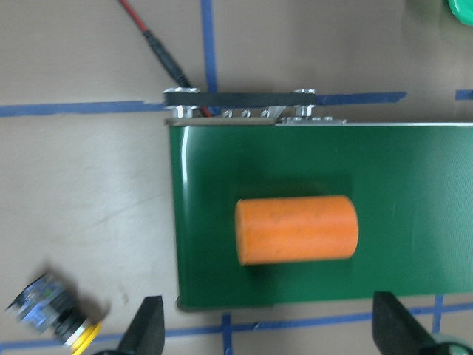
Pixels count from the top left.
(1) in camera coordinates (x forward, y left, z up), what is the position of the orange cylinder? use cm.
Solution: (22.9, -3.4, -3.4)
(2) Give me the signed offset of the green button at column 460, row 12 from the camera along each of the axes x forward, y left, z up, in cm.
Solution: (29.4, -19.2, 14.3)
